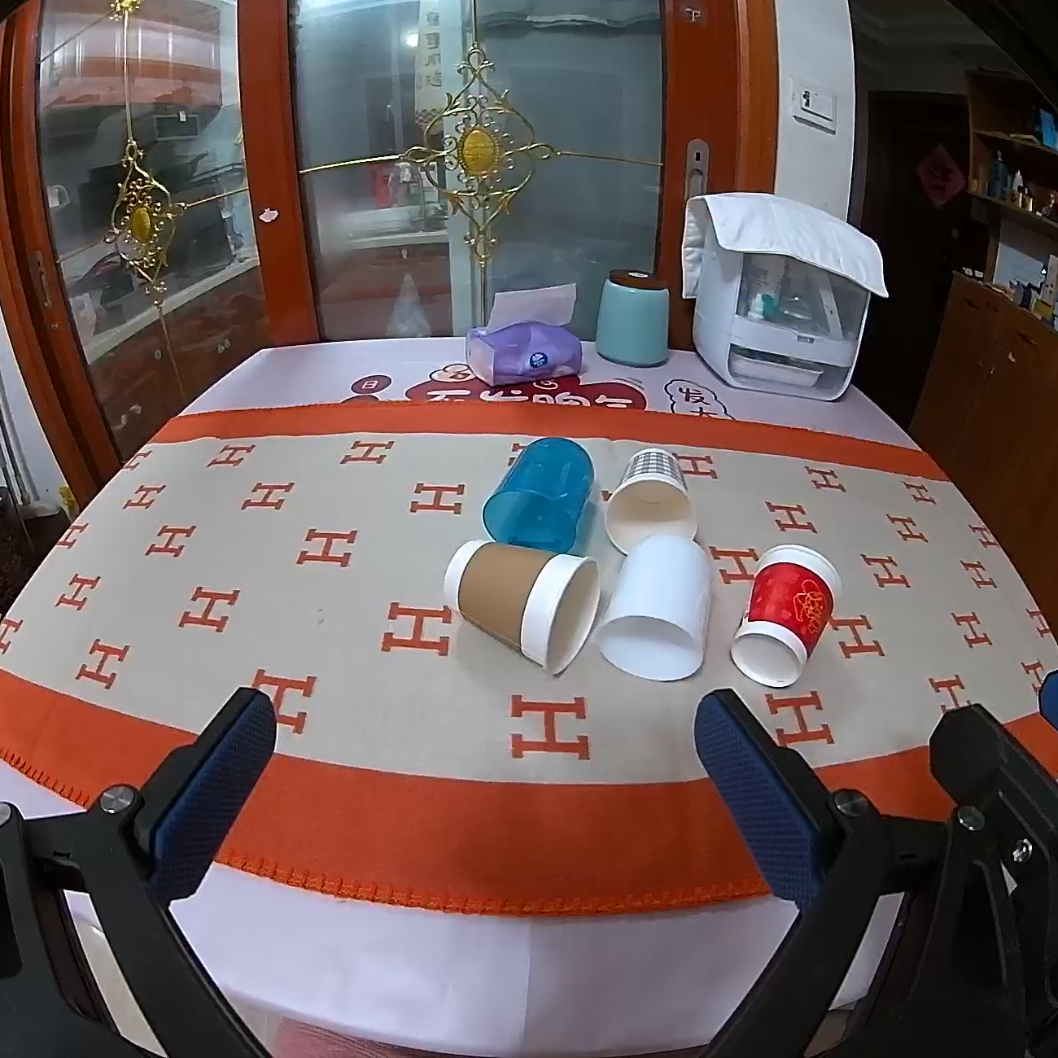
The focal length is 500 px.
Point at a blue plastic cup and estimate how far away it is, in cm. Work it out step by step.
Position in the image: (534, 509)
Endpoints: (501, 482), (585, 504)
Size in pixels = sqrt((585 - 501)^2 + (504 - 482)^2) = 87 px
Physical size ≈ 6.6 cm
Depth = focal length * physical size / size in pixels = 500 * 6.6 / 87 = 37.9 cm
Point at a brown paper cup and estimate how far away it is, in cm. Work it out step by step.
Position in the image: (534, 601)
Endpoints: (511, 648), (528, 548)
Size in pixels = sqrt((528 - 511)^2 + (648 - 548)^2) = 101 px
Physical size ≈ 6.0 cm
Depth = focal length * physical size / size in pixels = 500 * 6.0 / 101 = 29.7 cm
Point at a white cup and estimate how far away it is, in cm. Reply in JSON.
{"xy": [652, 630], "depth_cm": 27.9}
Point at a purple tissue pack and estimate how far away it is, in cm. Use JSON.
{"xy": [512, 354], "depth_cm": 60.3}
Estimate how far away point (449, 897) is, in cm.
20.8
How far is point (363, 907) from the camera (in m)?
0.202
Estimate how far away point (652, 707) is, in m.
0.288
